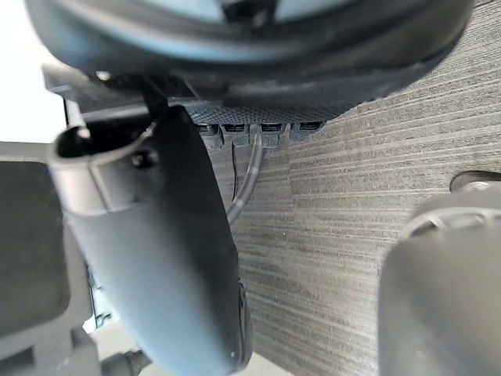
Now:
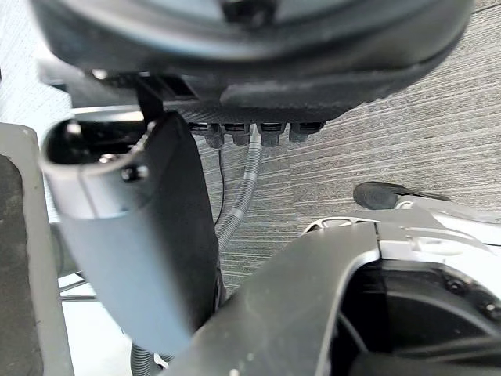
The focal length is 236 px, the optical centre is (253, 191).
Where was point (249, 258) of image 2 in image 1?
[253, 242]
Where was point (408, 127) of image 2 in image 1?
[391, 128]
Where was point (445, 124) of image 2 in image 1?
[426, 126]
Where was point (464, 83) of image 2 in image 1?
[446, 85]
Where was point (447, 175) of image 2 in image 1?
[426, 175]
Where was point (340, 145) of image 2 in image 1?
[332, 143]
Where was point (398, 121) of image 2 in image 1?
[383, 121]
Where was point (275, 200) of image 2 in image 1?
[275, 193]
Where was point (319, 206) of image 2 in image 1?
[313, 199]
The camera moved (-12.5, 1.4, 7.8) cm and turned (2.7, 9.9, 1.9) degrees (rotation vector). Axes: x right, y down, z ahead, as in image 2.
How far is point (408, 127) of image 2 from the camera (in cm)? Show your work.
Match in image 1: (391, 128)
Lens distortion: small
Without the rotation = (391, 128) rotated by (-2.7, -9.9, -1.9) degrees = (338, 141)
Disparity in x = 338 - 408 = -70 px
Pixels from centre = 338 - 253 = 85 px
Depth = (focal length · move right - pixels from centre · move ahead) / disparity = (236 · (-12.5) - 85 · 7.8) / (-70) = (-2950 - 663) / (-70) = -3613 / (-70) = 51.6 cm
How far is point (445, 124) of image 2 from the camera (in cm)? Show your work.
Match in image 1: (426, 126)
Lens distortion: small
Without the rotation = (426, 126) rotated by (-2.7, -9.9, -1.9) degrees = (367, 139)
Disparity in x = 367 - 445 = -78 px
Pixels from centre = 367 - 253 = 114 px
Depth = (focal length · move right - pixels from centre · move ahead) / disparity = (236 · (-12.5) - 114 · 7.8) / (-78) = (-2950 - 889.2) / (-78) = -3839.2 / (-78) = 49.2 cm
